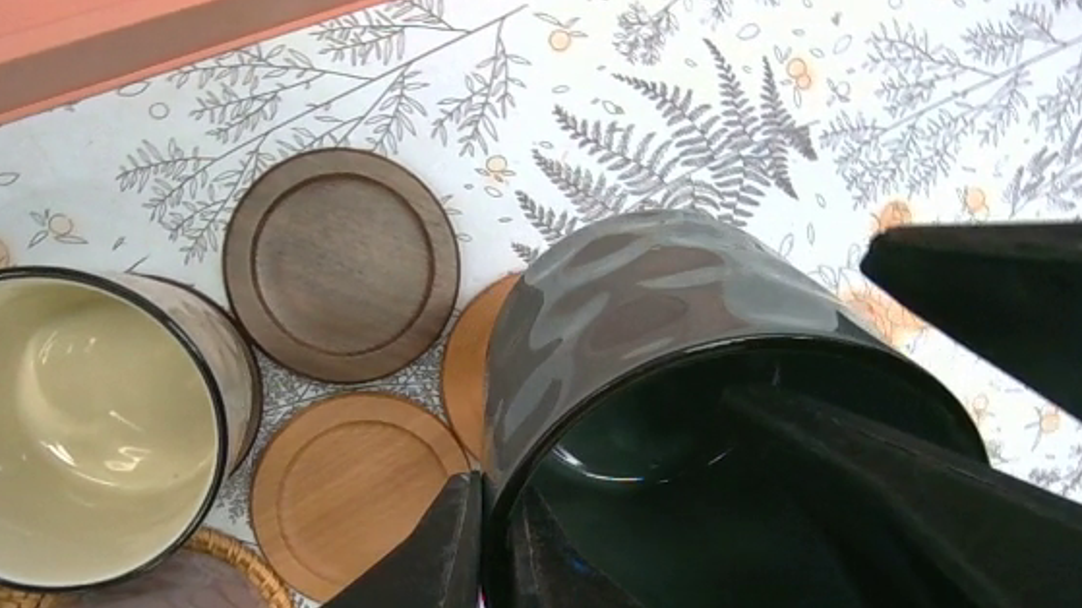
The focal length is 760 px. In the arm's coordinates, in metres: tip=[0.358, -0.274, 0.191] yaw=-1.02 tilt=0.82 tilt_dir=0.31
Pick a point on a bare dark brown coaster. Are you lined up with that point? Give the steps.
Bare dark brown coaster: pixel (341, 258)
Spot straight below the gripper: (406, 415)
Error right in the picture ≈ -0.025 m
Error up in the picture ≈ 0.062 m
Picture right, in the arm's axes = (cos(yaw), sin(yaw)) = (cos(-1.02), sin(-1.02)) = (0.523, -0.852)
Picture up, in the arm's axes = (-sin(yaw), cos(yaw)) = (0.852, 0.523)
Move = error right * picture right + error up * picture up = -0.025 * (0.523, -0.852) + 0.062 * (0.852, 0.523) = (0.040, 0.054) m
Target = tip + move = (0.358, -0.274) + (0.040, 0.054) = (0.398, -0.220) m
Length of the move = sqrt(0.040^2 + 0.054^2) = 0.067 m
Lined up (within 0.02 m)? 0.067 >= 0.02, so no
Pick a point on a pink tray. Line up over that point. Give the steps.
Pink tray: pixel (20, 22)
Spot straight below the gripper: (406, 415)
Error right in the picture ≈ -0.130 m
Error up in the picture ≈ 0.138 m
Picture right, in the arm's axes = (cos(yaw), sin(yaw)) = (cos(-1.02), sin(-1.02)) = (0.523, -0.852)
Picture up, in the arm's axes = (-sin(yaw), cos(yaw)) = (0.852, 0.523)
Move = error right * picture right + error up * picture up = -0.130 * (0.523, -0.852) + 0.138 * (0.852, 0.523) = (0.050, 0.183) m
Target = tip + move = (0.358, -0.274) + (0.050, 0.183) = (0.408, -0.091) m
Length of the move = sqrt(0.050^2 + 0.183^2) = 0.190 m
Lined up before moving (within 0.02 m)? 0.190 >= 0.02, so no
